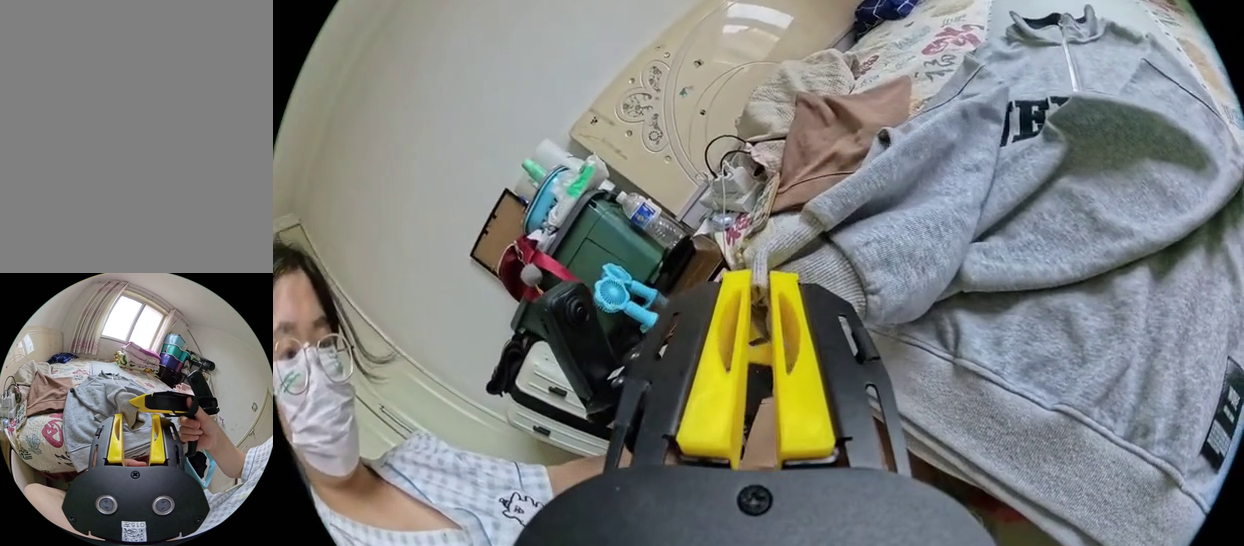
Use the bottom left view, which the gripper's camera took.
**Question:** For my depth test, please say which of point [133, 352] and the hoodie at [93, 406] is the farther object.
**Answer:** point [133, 352]

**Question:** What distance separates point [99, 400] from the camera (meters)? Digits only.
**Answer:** 0.50

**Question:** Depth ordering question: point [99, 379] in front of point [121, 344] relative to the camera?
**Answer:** Yes.

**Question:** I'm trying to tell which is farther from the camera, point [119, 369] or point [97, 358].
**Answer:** point [97, 358]

